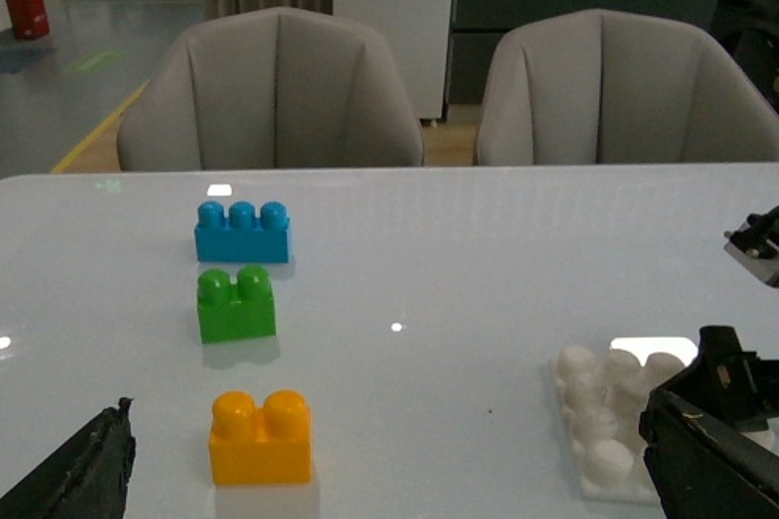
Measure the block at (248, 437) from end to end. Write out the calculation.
Physical size ≈ 6.1 cm
Endpoints: (209, 439), (309, 436)
Size in the image = √((309 - 209)² + (439 - 436)²) = 100 px
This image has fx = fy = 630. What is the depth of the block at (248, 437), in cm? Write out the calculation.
Distance from the camera = focal length · physical size / size in the image = 630 · 6.1 / 100 = 38.4 cm
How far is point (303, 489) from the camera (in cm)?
40.2
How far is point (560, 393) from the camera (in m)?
0.468
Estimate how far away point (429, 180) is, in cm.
84.5
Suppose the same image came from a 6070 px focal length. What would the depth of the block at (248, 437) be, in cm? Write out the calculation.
Distance from the camera = focal length · physical size / size in the image = 6070 · 6.1 / 100 = 370.3 cm
